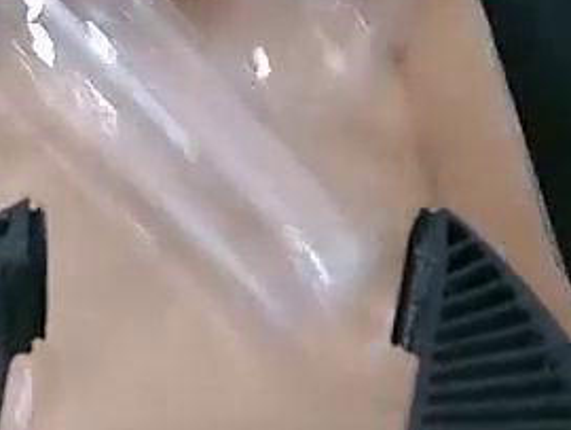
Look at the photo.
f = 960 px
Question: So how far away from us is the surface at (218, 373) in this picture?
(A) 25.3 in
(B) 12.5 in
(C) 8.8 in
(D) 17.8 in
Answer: C

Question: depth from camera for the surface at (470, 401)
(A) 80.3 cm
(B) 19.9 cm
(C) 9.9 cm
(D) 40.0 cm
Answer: C

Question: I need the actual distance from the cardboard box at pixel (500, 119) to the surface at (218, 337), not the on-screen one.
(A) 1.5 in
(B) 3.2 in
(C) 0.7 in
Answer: B

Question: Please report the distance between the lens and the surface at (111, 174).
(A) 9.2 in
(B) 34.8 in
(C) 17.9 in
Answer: A

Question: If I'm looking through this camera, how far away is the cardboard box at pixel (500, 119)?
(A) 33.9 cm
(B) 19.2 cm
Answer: B

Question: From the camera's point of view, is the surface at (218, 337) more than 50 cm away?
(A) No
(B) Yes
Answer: A

